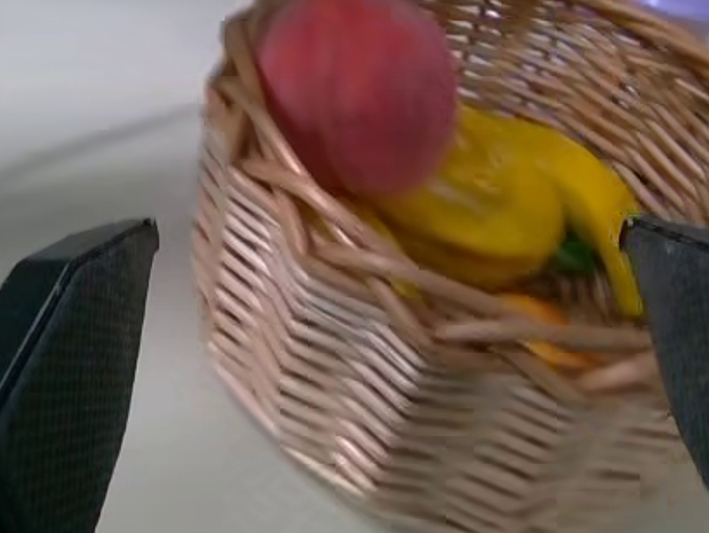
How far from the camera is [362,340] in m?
0.165

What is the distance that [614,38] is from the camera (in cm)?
27.1

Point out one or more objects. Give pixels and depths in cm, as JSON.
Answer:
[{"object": "peach", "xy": [357, 85], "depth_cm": 18.5}]

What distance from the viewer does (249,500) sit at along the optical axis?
20.6 centimetres

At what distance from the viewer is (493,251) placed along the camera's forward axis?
0.247 metres

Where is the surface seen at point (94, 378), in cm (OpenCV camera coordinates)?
(-2.9, 1.2, 7.6)

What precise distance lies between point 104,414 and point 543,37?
10.28 inches

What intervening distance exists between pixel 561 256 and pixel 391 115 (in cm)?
11.6

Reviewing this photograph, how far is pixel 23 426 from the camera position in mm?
62

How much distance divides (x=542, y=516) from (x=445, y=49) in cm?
14.0

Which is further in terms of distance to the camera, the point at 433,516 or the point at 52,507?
the point at 433,516

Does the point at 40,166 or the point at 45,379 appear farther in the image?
the point at 40,166

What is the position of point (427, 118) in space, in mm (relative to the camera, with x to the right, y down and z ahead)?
(22, -44, 199)

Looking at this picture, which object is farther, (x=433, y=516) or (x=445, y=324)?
(x=433, y=516)

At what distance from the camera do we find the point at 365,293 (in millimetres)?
153

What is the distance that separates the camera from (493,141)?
10.61 inches

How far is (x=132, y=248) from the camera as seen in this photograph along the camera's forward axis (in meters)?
0.093
